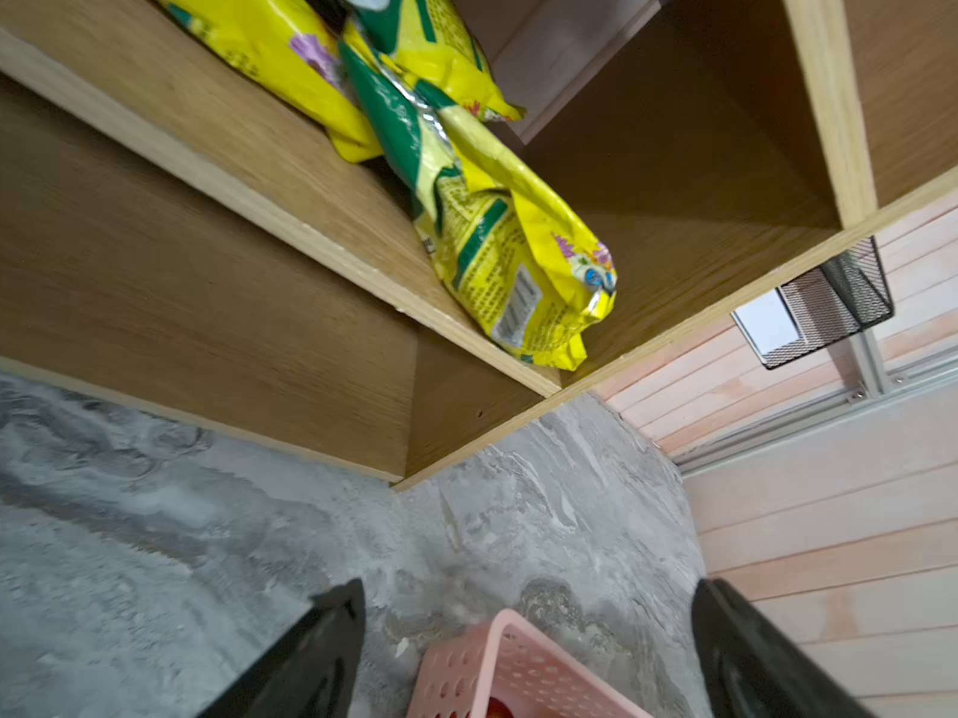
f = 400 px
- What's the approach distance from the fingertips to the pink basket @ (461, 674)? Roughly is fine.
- Close to 7 cm.
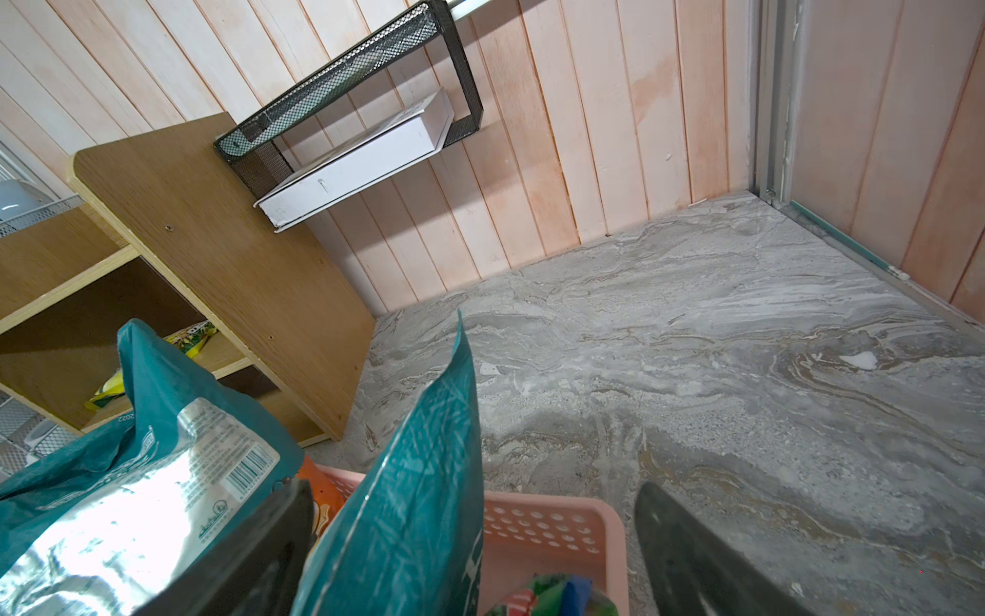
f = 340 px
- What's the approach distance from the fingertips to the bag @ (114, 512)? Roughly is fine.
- Close to 5 cm.
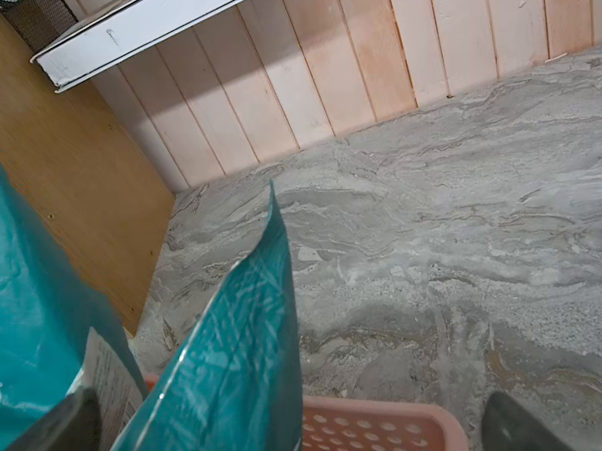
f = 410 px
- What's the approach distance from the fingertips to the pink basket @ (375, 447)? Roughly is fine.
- Close to 10 cm.
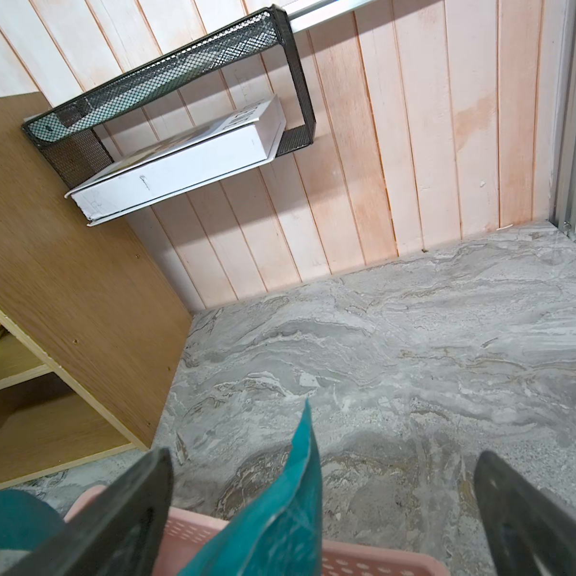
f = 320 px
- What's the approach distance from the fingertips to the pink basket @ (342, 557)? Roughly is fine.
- Close to 6 cm.
